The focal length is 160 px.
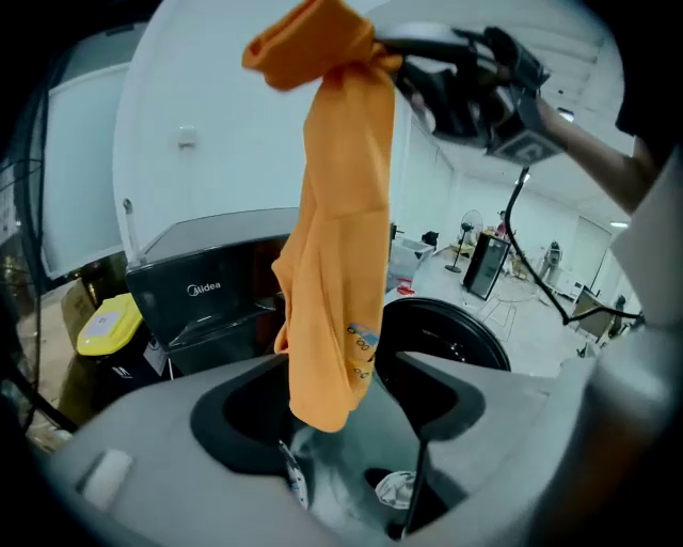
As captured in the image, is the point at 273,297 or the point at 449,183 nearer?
the point at 273,297

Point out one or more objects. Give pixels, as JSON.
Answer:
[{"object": "orange garment", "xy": [331, 236]}]

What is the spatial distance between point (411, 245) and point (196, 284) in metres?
1.885

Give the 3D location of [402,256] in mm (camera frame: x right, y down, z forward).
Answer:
(582, -181, 1496)

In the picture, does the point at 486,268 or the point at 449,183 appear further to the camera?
the point at 449,183

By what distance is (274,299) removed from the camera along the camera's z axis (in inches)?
9.93

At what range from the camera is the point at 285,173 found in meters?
0.826

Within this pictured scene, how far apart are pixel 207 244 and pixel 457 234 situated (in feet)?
17.585

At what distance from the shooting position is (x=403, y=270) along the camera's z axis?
5.007 ft

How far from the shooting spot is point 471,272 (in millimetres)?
2358

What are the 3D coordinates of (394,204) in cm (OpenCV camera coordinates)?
(60.4, -83.3, 174.6)

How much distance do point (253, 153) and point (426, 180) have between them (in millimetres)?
2902

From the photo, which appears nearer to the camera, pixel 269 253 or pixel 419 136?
pixel 269 253

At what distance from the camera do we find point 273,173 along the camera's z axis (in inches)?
30.82

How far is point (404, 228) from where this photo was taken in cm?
251.2

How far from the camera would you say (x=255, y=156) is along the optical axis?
26.63 inches

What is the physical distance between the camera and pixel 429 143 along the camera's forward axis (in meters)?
2.141

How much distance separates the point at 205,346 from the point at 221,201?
78.5cm
